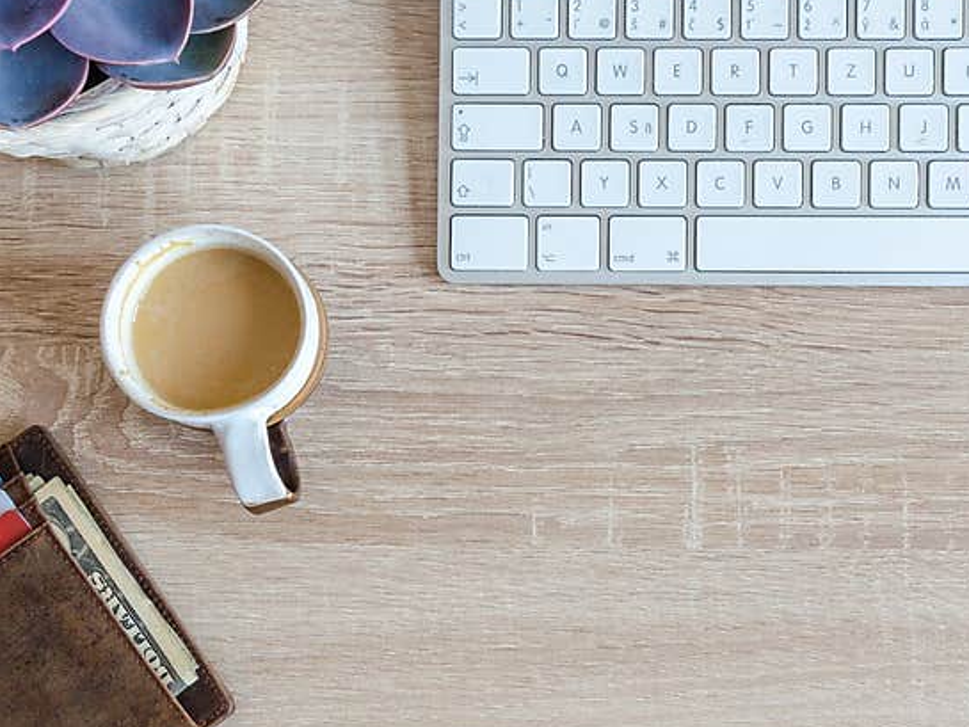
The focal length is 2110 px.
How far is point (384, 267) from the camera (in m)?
0.70
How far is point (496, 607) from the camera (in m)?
0.70
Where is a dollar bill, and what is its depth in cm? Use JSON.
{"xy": [114, 583], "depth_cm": 69.5}
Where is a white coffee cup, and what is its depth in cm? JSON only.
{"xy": [239, 422], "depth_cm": 65.1}
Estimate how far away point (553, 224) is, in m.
0.69
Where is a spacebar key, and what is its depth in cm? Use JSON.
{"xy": [866, 244], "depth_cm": 69.3}
